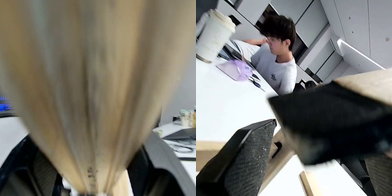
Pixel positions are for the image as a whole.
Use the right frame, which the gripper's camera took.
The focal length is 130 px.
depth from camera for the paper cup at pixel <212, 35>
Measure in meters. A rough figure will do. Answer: Roughly 0.46 meters from the viewpoint.
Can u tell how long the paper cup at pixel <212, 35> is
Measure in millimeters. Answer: Around 185 millimeters, longest side.
